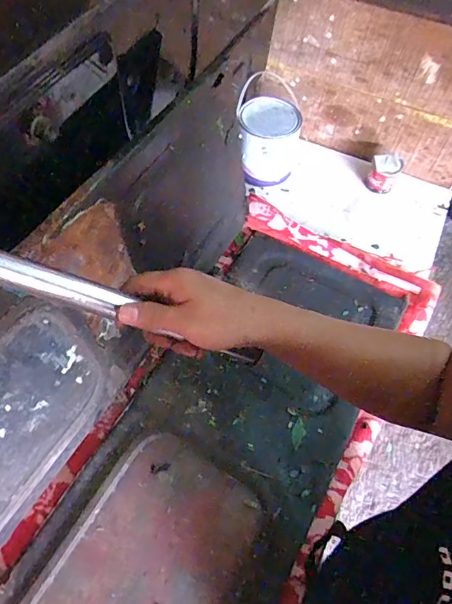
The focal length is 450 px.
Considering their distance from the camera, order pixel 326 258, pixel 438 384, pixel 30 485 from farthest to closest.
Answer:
1. pixel 326 258
2. pixel 30 485
3. pixel 438 384

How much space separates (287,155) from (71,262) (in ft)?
2.466

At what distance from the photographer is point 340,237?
40.97 inches

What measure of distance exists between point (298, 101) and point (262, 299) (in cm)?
89.1

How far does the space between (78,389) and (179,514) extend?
25.1 cm

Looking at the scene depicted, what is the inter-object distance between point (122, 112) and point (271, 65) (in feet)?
1.992

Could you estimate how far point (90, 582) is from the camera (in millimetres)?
642

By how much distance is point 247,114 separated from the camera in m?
1.059

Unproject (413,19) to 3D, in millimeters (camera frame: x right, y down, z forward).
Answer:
(363, -547, 879)

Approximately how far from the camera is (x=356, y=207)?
1.078 meters

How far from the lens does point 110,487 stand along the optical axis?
70.5cm

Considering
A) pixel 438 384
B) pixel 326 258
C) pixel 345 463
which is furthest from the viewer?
pixel 326 258

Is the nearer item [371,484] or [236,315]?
[236,315]

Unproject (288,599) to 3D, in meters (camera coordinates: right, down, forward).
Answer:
(0.091, 0.437, 0.660)

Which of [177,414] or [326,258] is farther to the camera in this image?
[326,258]

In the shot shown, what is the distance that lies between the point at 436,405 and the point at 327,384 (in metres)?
0.105

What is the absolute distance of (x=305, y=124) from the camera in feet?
3.792

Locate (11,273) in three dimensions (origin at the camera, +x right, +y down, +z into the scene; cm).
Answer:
(-15.8, -2.1, 32.6)

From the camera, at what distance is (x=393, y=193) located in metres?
1.118

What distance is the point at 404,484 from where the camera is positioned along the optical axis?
1.380m

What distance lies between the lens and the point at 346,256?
98.0cm

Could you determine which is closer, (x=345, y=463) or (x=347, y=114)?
(x=345, y=463)

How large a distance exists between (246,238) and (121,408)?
0.456m
